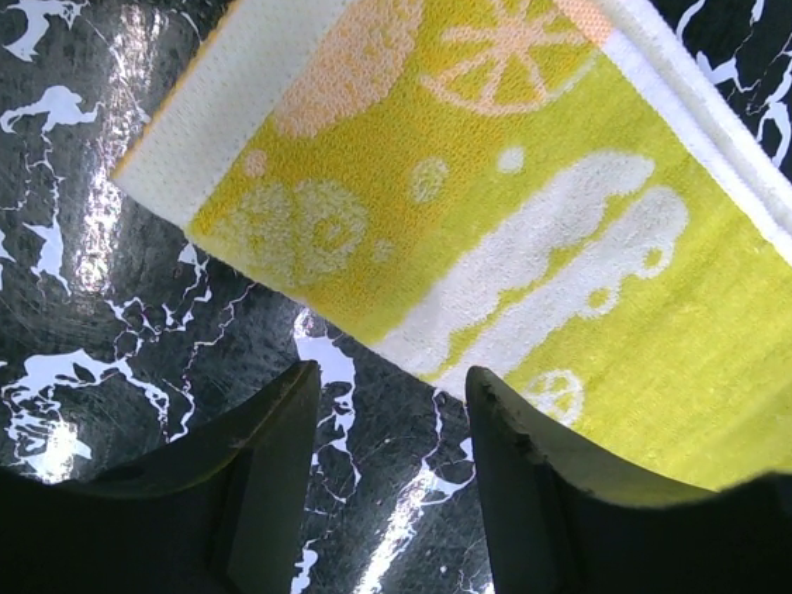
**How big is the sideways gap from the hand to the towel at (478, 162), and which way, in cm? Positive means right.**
2.4

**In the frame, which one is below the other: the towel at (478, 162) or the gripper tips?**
the gripper tips

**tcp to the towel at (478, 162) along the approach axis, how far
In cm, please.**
5.1

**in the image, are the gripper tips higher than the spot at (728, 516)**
yes

